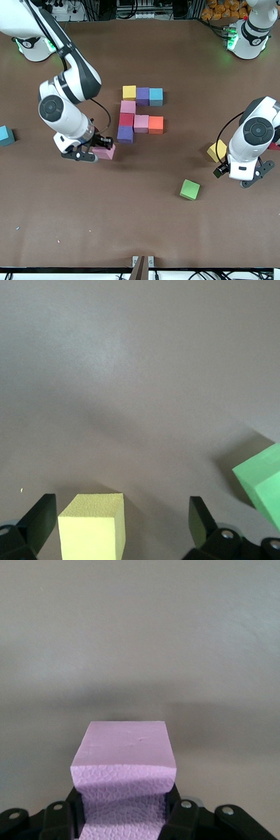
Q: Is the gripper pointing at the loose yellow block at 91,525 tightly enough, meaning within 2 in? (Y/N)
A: N
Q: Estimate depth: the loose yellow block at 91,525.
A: 9.1 in
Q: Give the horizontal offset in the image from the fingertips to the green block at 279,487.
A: 5.6 in to the right
